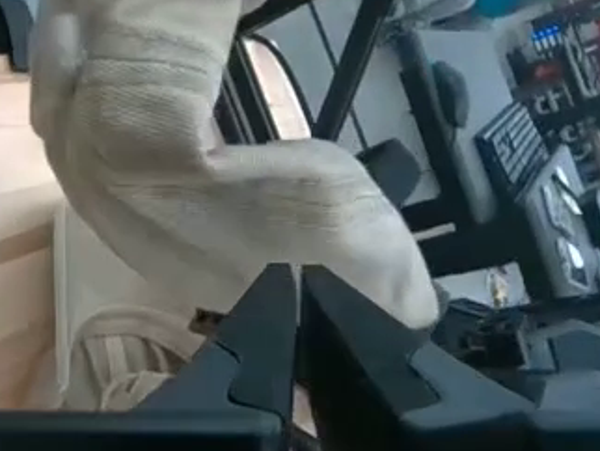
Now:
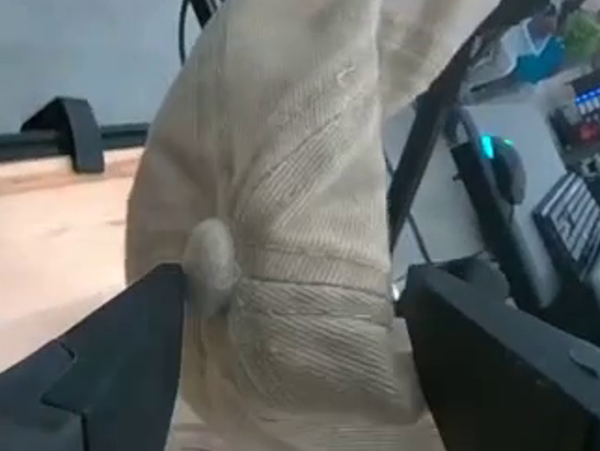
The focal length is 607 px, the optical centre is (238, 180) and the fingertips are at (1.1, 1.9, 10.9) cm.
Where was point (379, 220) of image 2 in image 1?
[223, 24]
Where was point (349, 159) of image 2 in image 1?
out of view
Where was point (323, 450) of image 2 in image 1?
[163, 213]
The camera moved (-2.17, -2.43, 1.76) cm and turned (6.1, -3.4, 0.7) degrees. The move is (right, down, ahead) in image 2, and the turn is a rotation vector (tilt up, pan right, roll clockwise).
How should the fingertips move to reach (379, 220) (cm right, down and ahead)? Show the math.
Match in image 1: (223, 24)
Lens distortion: small
Corrected for the turn = (223, 24) rotated by (-6.1, 3.4, -0.7) degrees = (258, 91)
Shift in y = 91 - 220 = -129 px
Pixels from centre = 91 - 180 = -89 px
Depth = (focal length × move down - pixels from centre × move ahead) / shift = (607 × (-2.43) - (-89) × 1.76) / (-129) = (-1475.01 - (-156.64)) / (-129) = -1318.37 / (-129) = 10.2 cm
Right of the camera = (x - centre x) × depth / focal length = (379 - 238) × 10.2 / 607 = 2.4 cm
Down from the camera = (y - centre y) × depth / focal length = (220 - 180) × 10.2 / 607 = 0.7 cm
From the fingertips = (right, down, depth) - fingertips = (2.4, 0.7, 10.2) - (1.1, 1.9, 10.9) = (1.3, -1.2, -0.7) cm
Is that point where the fingertips would close? maybe
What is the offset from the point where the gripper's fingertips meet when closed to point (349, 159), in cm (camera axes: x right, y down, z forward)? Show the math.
Match in image 1: out of view, so can't triangulate
Depth by eye ≈ 10.8 cm
Right of the camera = (x - centre x) × depth / focal length = (349 - 238) × 10.8 / 607 = 2.0 cm
Down from the camera = (y - centre y) × depth / focal length = (159 - 180) × 10.8 / 607 = -0.4 cm
From the fingertips = (right, down, depth) - fingertips = (2.0, -0.4, 10.8) - (1.1, 1.9, 10.9) = (0.9, -2.3, -0.1) cm
Is that point where the fingertips would close? no
